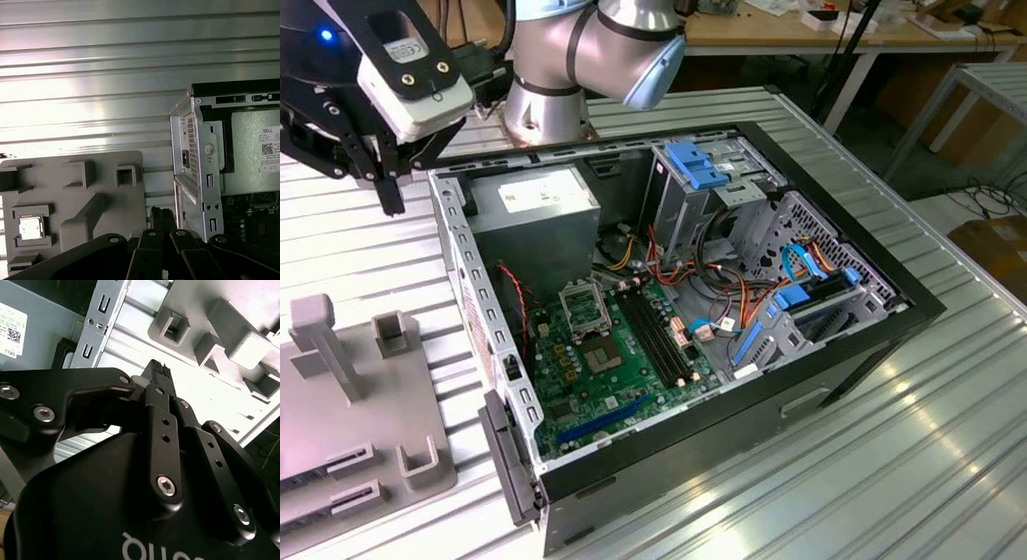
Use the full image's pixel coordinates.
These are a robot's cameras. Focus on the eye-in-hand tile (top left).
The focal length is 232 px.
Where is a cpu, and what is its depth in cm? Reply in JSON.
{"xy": [31, 228], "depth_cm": 34.2}
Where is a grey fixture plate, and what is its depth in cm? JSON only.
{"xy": [112, 193], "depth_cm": 36.0}
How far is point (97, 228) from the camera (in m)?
0.36
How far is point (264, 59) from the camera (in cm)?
36.9
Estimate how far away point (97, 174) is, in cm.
35.9
